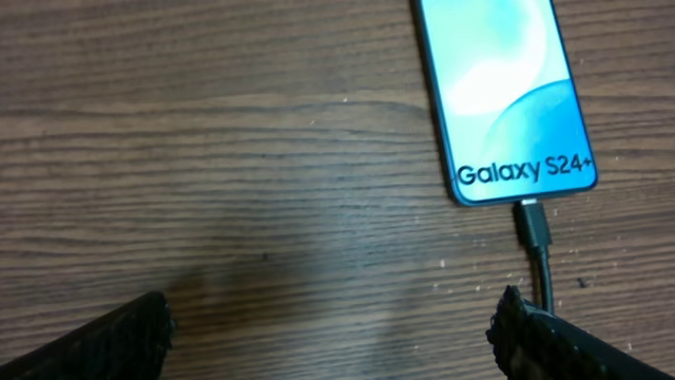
Along the camera's viewing axis, the point at column 238, row 27 is 16.2 cm out.
For the point at column 628, row 274 versus the point at column 57, row 216, closer to the camera is the point at column 57, row 216.
In this image, the depth of the point at column 468, row 132 is roughly 16.0 cm.
The 3D distance between the point at column 211, row 182 and the point at column 468, row 132 comes to 11.8 cm.
Between the point at column 95, row 242 and the point at column 294, row 305, the distance is 8.4 cm.
Measured from the camera, the point at column 211, row 182 is 14.7 cm away.
